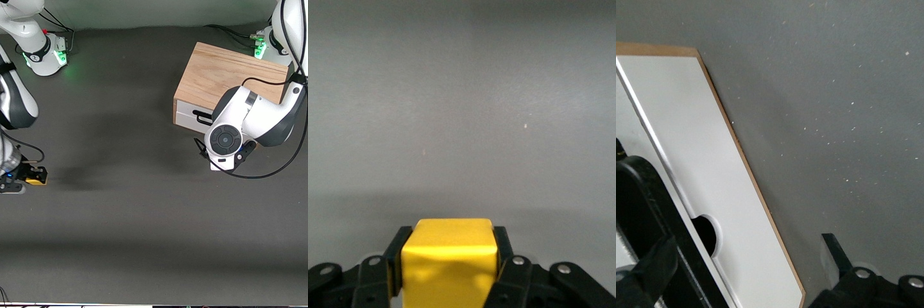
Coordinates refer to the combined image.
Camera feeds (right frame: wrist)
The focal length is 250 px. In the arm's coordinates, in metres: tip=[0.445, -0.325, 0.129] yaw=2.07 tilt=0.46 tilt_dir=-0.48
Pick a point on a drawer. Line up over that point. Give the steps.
Drawer: pixel (712, 193)
Spot straight below the gripper: (801, 172)
Offset right in the image ≈ -0.062 m
Offset up in the image ≈ 0.005 m (as if seen from straight overhead; perspective puts the point's pixel below the landing spot)
Image right, in the arm's axes = (cos(yaw), sin(yaw)) = (cos(2.07), sin(2.07)) = (-0.479, 0.878)
Image up, in the arm's axes = (-sin(yaw), cos(yaw)) = (-0.878, -0.479)
Move = offset right * image right + offset up * image up = -0.062 * (-0.479, 0.878) + 0.005 * (-0.878, -0.479) = (0.025, -0.057) m
Target = tip + move = (0.445, -0.325) + (0.025, -0.057) = (0.470, -0.382) m
Length of the move = sqrt(0.025^2 + (-0.057)^2) = 0.062 m
Lined up to begin with (within 0.02 m)? 0.062 >= 0.02, so no
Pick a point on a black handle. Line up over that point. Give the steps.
Black handle: pixel (635, 205)
Spot straight below the gripper: (801, 172)
Offset right in the image ≈ -0.065 m
Offset up in the image ≈ 0.034 m (as if seen from straight overhead; perspective puts the point's pixel below the landing spot)
Image right, in the arm's axes = (cos(yaw), sin(yaw)) = (cos(2.07), sin(2.07)) = (-0.479, 0.878)
Image up, in the arm's axes = (-sin(yaw), cos(yaw)) = (-0.878, -0.479)
Move = offset right * image right + offset up * image up = -0.065 * (-0.479, 0.878) + 0.034 * (-0.878, -0.479) = (0.001, -0.073) m
Target = tip + move = (0.445, -0.325) + (0.001, -0.073) = (0.446, -0.398) m
Length of the move = sqrt(0.001^2 + (-0.073)^2) = 0.073 m
Lined up to begin with (within 0.02 m)? 0.073 >= 0.02, so no
